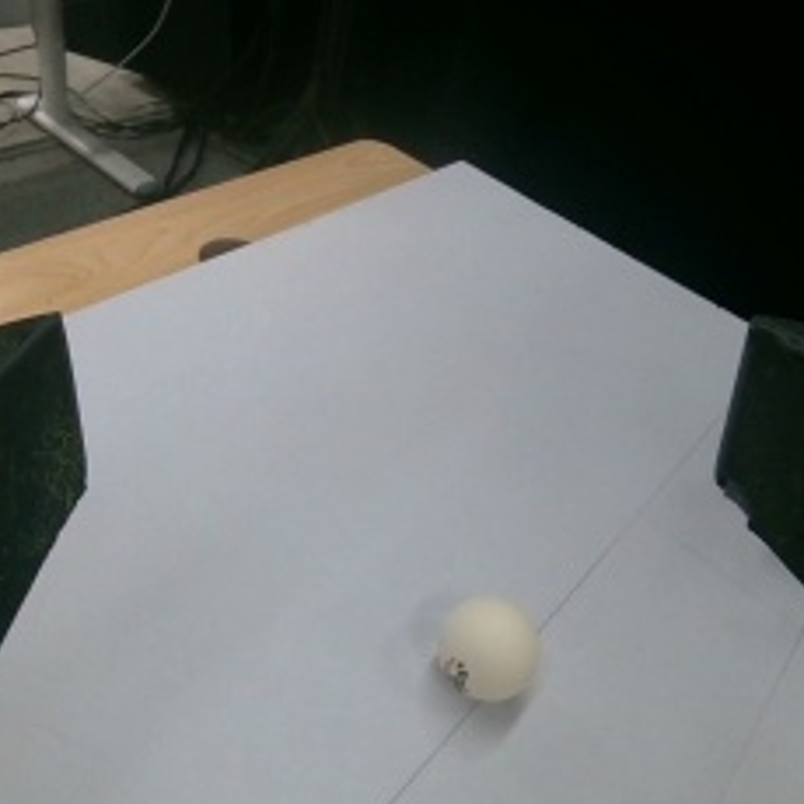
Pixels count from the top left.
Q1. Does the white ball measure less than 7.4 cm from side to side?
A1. yep

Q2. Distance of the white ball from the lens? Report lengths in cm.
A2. The z-distance from the camera to the white ball is 28.9 cm.

